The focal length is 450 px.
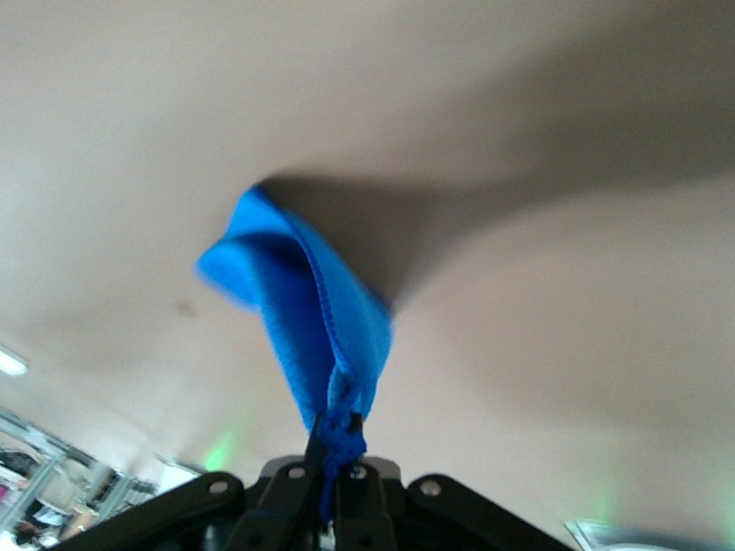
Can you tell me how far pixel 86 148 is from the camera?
1.083ft

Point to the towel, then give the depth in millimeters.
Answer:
(304, 310), 251 millimeters

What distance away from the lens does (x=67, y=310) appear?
58.6 cm

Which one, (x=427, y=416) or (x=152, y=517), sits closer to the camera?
(x=152, y=517)

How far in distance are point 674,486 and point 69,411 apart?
4.007ft

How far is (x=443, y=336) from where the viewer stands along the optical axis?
0.362 metres

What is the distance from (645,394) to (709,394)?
39 millimetres

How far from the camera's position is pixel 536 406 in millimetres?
394

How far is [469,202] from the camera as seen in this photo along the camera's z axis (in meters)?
0.257

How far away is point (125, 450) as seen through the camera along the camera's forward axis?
1231 millimetres

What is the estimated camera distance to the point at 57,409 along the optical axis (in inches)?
43.64

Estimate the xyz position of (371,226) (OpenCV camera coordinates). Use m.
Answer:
(0.001, -0.034, 0.296)

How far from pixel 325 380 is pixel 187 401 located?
58.9 centimetres

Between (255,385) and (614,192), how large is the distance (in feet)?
1.546

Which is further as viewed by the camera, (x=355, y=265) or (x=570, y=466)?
(x=570, y=466)

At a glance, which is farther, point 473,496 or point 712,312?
point 712,312

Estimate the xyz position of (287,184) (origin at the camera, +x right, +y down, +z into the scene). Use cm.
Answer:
(-5.4, -6.1, 29.2)

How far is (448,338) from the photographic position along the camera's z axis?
1.183ft
